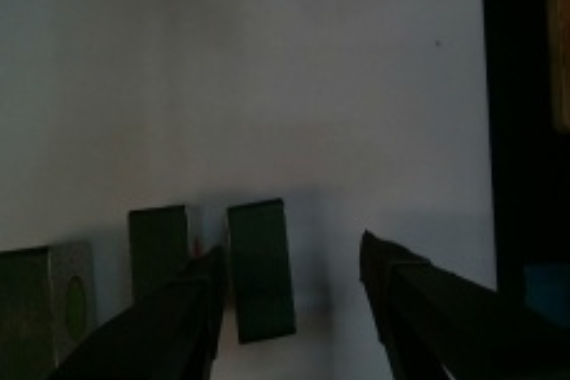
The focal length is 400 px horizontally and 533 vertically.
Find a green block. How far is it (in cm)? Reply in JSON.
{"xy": [259, 254], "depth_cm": 14.5}
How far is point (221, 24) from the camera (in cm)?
17.7
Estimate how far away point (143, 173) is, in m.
0.175
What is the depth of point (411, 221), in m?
0.184
